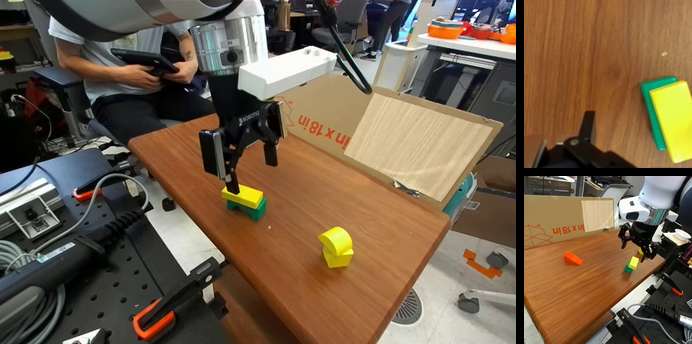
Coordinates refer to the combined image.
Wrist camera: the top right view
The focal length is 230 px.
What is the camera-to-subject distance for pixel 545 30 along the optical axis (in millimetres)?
221

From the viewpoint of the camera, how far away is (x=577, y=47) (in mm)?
219

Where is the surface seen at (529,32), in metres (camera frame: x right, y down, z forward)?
(-0.074, -0.049, 0.222)

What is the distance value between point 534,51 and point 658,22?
0.121m

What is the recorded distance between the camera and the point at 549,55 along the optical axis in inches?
8.73

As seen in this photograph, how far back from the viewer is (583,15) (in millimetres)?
218

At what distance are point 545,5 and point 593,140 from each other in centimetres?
14.7

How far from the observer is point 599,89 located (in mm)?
220

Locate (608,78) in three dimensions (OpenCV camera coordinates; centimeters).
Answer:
(0.1, -0.5, 21.9)

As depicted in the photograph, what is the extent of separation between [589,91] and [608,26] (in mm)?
64

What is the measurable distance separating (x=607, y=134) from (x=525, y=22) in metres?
0.132

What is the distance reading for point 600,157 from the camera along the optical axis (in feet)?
0.310

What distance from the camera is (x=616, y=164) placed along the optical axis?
0.292 ft

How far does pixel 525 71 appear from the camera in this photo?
0.735 feet

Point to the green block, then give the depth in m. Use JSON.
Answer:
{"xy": [653, 114], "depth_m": 0.190}
